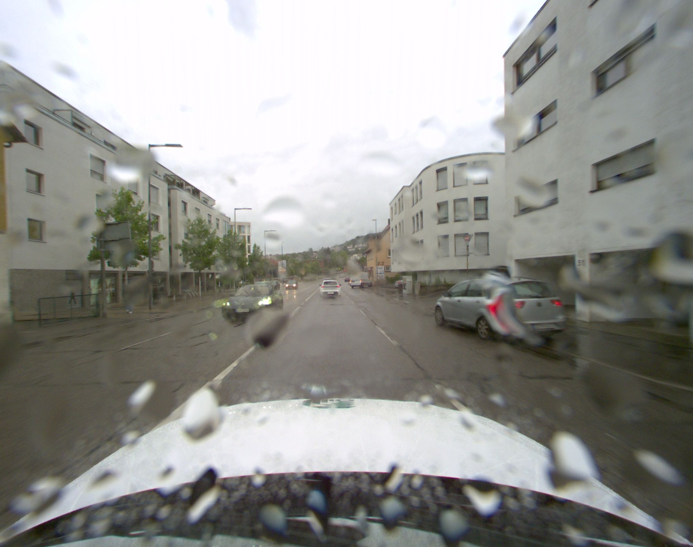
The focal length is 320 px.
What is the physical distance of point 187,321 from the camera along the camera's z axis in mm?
12409

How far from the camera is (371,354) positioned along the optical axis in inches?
258

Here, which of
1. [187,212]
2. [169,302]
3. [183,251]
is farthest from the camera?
[187,212]

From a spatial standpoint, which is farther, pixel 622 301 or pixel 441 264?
pixel 441 264

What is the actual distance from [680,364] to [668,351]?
0.85 meters

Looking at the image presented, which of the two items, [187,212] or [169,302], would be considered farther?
[187,212]

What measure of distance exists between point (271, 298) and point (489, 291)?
835 cm

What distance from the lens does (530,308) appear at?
745cm

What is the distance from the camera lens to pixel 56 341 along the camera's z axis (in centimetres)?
871

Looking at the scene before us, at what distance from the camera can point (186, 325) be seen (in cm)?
1143

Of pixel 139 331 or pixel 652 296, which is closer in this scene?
pixel 139 331

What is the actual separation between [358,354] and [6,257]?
1230 cm

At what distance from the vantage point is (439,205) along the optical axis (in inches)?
1102

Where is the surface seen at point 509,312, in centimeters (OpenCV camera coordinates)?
(368, 88, 753)

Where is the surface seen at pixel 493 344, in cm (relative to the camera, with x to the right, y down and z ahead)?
(333, 160, 753)

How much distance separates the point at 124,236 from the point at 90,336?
21.1ft

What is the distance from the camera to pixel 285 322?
1107 centimetres

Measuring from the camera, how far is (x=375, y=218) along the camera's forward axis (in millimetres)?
47683

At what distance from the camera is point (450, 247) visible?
27.0 metres

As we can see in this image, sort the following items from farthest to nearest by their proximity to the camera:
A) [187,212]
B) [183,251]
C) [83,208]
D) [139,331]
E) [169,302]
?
[187,212], [183,251], [169,302], [83,208], [139,331]

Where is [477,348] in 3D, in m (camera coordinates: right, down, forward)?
(2.81, 1.62, 7.13)

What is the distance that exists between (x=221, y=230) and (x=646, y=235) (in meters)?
54.6

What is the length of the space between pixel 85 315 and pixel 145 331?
6.14m
